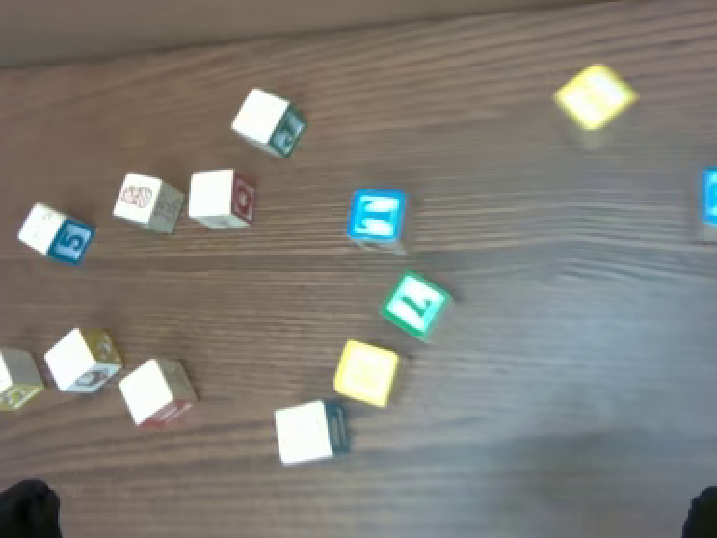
On which side should I place a label so it sits over the pale cube at pixel (4, 378), left or right?
Answer:
Left.
To slide the pale cube at pixel (4, 378) away from the teal-printed cube at pixel (417, 301), which way do I push it, left or right, from the camera's view?
Answer:
Left.
Measuring x from the photo's centre, increasing to the left, is the white cube at pixel (159, 394)'s horizontal error positive or negative?
Answer:
Positive.
